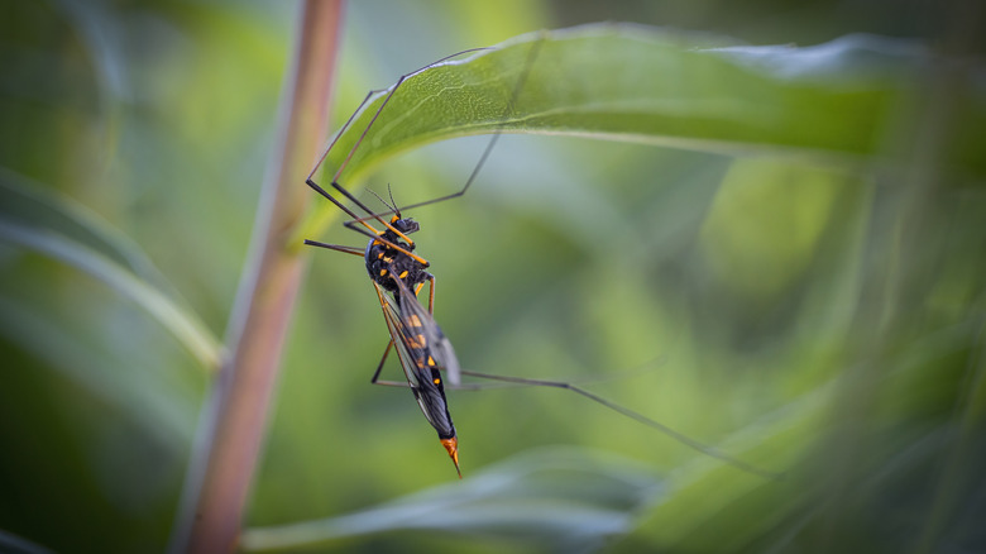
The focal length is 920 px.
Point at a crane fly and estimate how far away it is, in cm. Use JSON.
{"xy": [411, 278], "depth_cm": 8.5}
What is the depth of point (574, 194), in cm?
10.9
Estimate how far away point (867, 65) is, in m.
0.060
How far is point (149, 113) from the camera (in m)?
0.120
